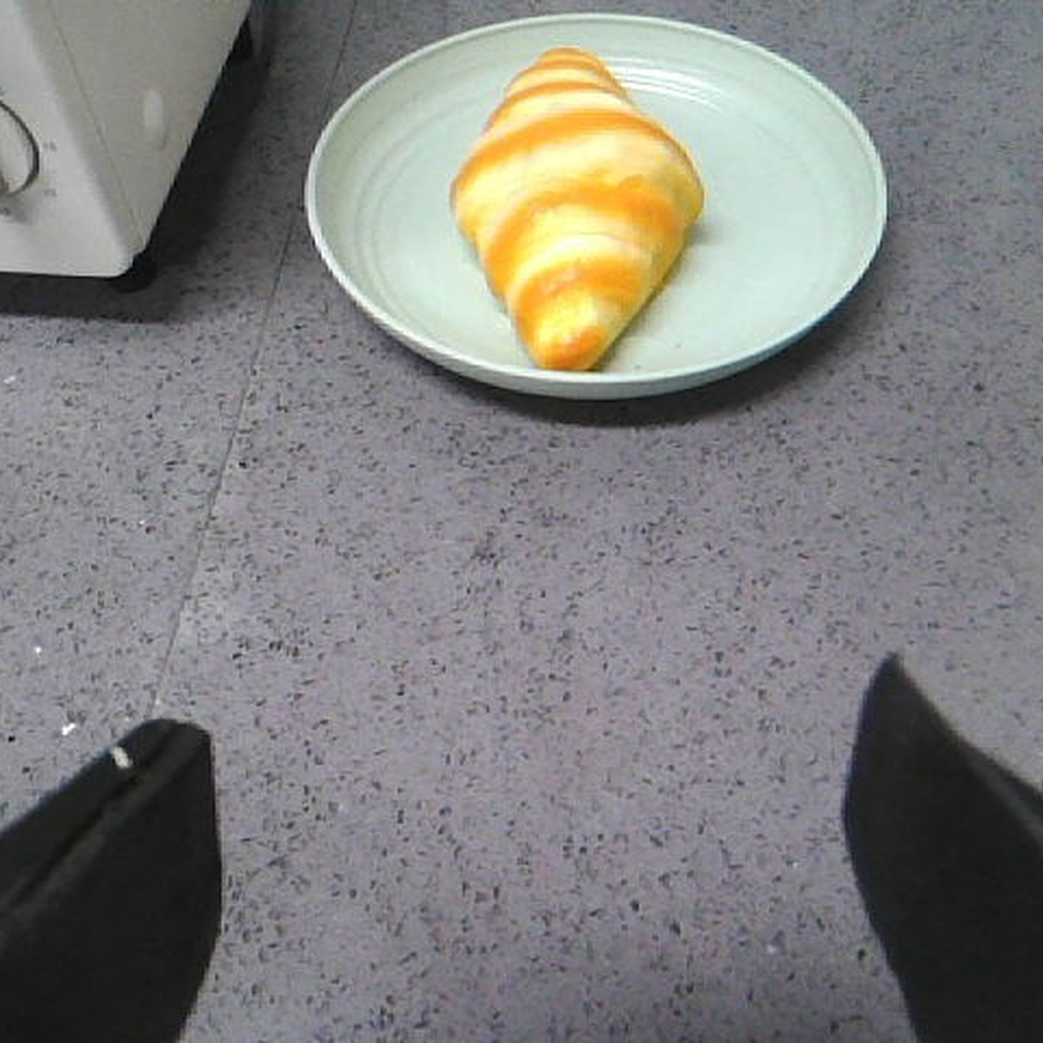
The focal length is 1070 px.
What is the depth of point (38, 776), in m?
0.274
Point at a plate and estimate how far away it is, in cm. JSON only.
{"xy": [787, 233], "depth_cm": 38.0}
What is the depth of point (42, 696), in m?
0.287
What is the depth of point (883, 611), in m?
0.296
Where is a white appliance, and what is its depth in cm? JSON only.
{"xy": [1, 135], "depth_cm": 29.9}
